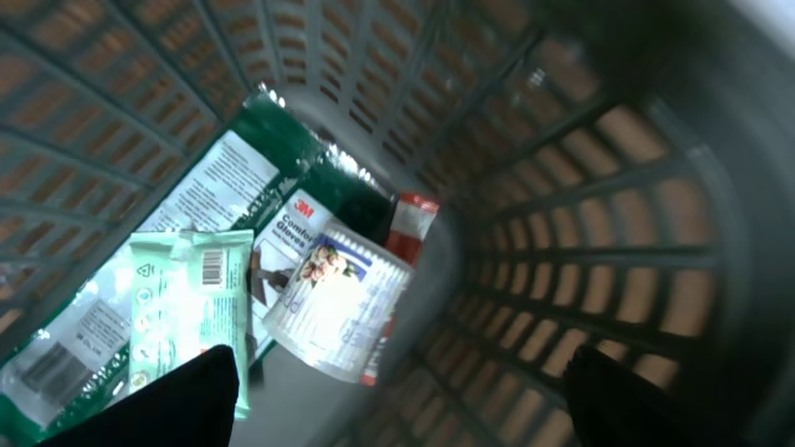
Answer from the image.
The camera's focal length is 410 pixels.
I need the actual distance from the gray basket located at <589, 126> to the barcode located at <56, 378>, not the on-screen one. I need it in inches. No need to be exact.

Approximately 15 inches

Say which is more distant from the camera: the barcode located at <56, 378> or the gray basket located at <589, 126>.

The barcode

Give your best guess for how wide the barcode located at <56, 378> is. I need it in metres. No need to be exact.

Approximately 0.04 metres

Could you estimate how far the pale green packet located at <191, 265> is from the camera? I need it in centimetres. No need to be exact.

Approximately 29 centimetres

